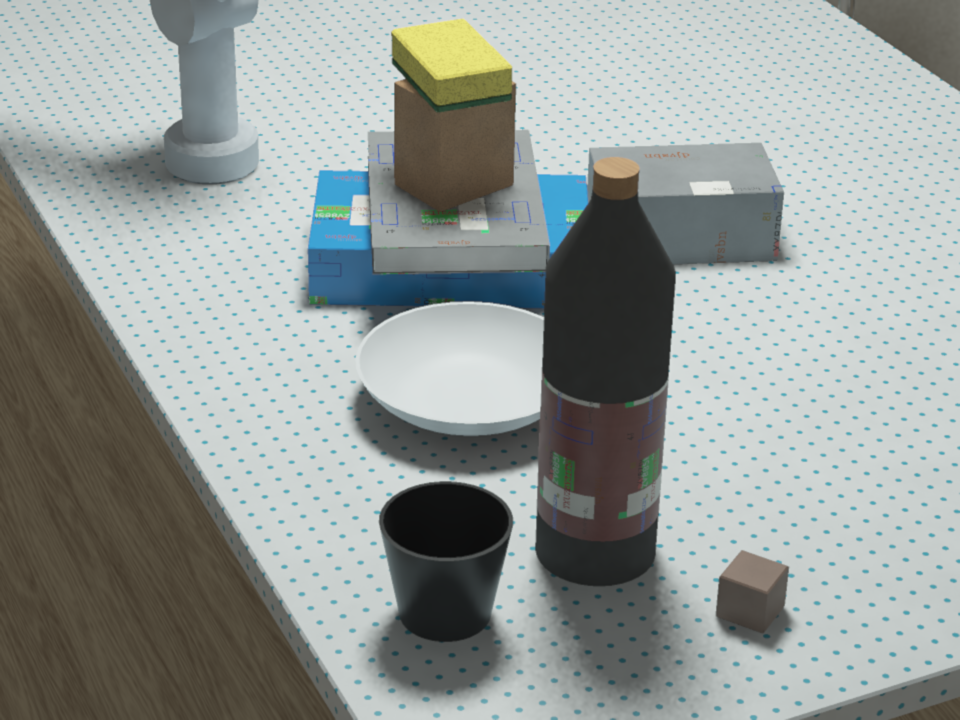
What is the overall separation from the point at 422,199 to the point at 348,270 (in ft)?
0.286

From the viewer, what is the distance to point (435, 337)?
184.8 centimetres

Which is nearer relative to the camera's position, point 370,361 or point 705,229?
point 370,361

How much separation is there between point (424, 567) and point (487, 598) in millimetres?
61

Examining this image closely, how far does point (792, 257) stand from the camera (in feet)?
6.594

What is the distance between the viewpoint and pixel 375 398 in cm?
174.4

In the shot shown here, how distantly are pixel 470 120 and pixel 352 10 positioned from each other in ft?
2.049

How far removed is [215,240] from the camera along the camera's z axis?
2.018 m

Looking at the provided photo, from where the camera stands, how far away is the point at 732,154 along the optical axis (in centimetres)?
202.5

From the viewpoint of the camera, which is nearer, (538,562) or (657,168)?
(538,562)

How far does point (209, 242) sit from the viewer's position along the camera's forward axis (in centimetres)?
201.5

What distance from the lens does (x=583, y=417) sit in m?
1.528

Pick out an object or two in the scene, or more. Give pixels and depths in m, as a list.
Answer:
- cube (752, 591): 1.545 m
- cup (445, 531): 1.580 m

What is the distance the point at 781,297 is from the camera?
1.950 metres

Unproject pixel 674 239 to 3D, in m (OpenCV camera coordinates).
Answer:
(0.171, -0.106, 1.981)

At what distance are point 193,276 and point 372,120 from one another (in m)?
0.344

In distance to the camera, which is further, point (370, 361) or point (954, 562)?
point (370, 361)

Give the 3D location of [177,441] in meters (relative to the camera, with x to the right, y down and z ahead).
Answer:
(-0.236, 0.064, 1.759)
